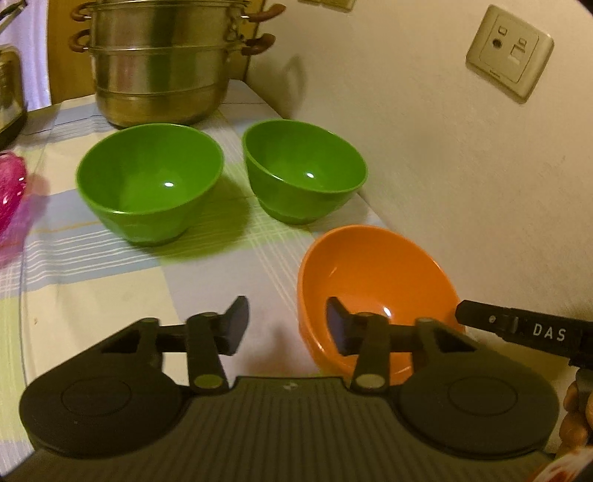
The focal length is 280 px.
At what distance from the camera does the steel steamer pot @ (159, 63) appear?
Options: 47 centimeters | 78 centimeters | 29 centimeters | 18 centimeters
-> 29 centimeters
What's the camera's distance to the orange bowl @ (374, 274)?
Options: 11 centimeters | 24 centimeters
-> 24 centimeters
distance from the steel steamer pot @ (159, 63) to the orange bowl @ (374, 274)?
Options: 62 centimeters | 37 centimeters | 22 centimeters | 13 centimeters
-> 37 centimeters
